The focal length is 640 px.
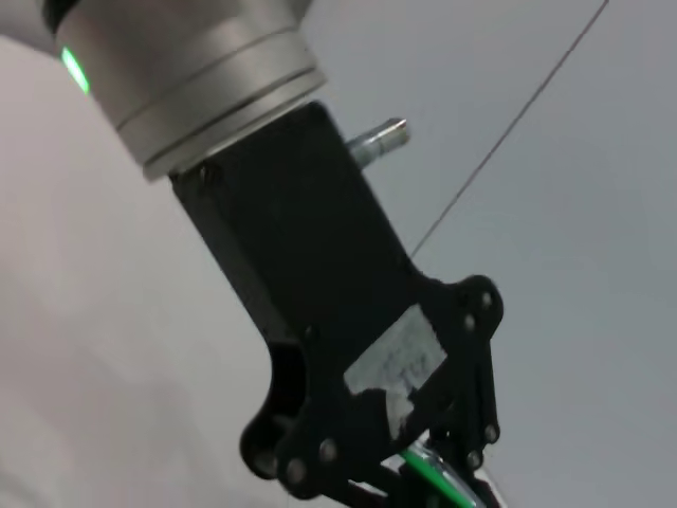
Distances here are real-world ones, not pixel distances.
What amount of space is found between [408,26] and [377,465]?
1.644 ft

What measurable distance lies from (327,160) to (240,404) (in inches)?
9.71

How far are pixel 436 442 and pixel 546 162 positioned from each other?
1.129ft

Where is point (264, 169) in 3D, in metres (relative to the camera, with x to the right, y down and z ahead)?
(-0.019, -0.021, 0.154)

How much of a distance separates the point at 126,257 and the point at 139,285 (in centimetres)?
2.3

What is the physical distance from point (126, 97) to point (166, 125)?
0.037 ft

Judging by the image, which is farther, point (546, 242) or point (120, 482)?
point (546, 242)

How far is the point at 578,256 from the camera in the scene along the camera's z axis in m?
0.463

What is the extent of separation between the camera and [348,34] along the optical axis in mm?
649

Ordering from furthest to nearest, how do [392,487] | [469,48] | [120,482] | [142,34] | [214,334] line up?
[469,48] > [214,334] > [120,482] > [392,487] > [142,34]

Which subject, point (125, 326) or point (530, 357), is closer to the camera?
point (125, 326)

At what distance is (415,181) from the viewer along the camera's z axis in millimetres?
572

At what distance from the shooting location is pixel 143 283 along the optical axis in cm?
39.7

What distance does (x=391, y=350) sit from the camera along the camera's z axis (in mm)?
175

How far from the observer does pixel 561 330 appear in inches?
18.35

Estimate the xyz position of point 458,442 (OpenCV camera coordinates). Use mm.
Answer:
(34, 56, 194)

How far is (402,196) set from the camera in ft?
1.908

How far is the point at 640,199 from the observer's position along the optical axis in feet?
1.432

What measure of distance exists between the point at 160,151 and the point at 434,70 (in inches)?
18.11

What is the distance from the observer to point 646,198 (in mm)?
434

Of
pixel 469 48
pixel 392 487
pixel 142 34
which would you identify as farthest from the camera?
pixel 469 48

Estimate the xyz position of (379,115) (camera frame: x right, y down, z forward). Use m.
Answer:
(0.032, -0.133, 0.610)

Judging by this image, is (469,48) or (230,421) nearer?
(230,421)
